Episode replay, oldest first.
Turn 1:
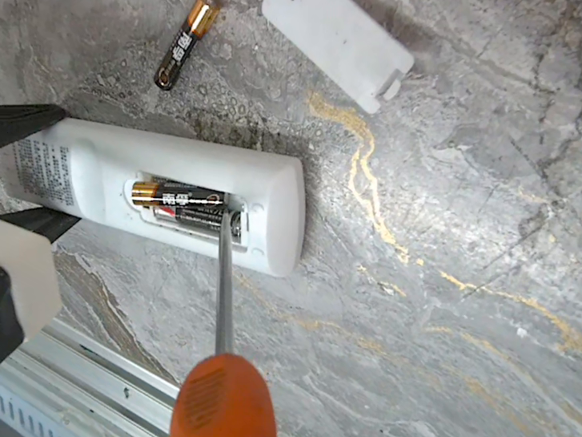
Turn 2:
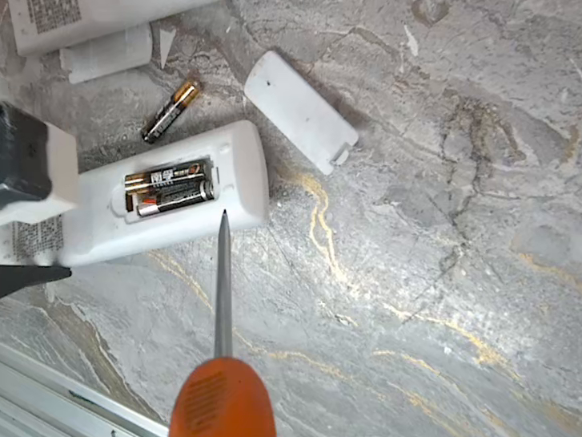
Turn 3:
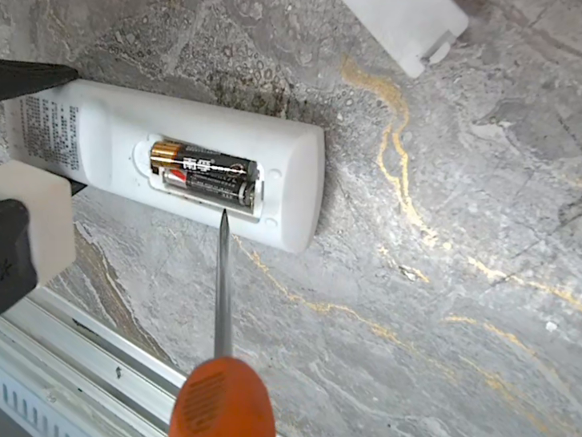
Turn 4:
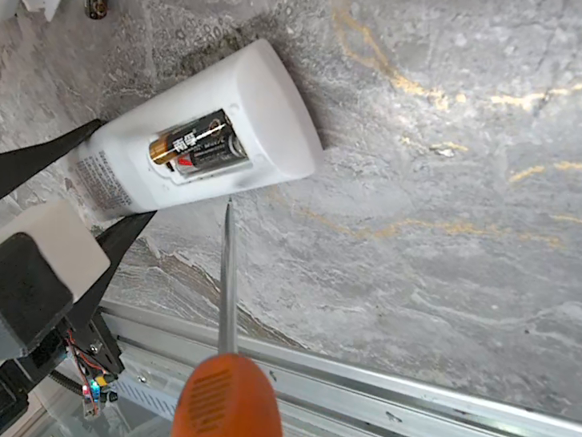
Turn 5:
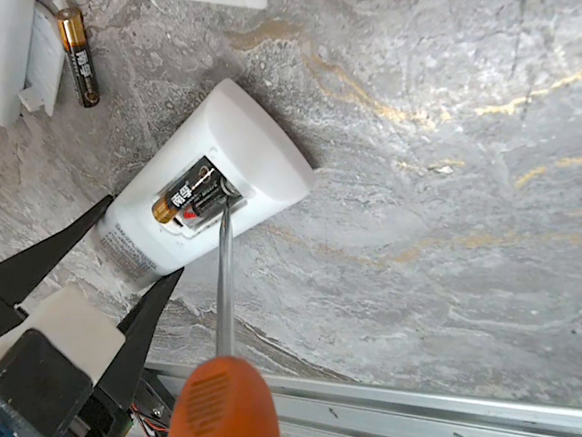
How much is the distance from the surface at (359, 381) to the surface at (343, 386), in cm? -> 1.7cm
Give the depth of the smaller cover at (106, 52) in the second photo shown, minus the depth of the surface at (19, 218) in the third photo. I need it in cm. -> 13.4cm
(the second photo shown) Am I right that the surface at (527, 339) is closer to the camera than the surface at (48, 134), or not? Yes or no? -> no
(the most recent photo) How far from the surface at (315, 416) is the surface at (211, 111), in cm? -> 22.1cm
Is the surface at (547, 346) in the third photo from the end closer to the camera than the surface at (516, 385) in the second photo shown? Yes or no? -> yes
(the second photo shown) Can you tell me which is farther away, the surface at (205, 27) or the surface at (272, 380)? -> the surface at (272, 380)
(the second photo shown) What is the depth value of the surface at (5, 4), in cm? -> 30.5cm
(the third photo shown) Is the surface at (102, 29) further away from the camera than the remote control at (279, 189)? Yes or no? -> yes
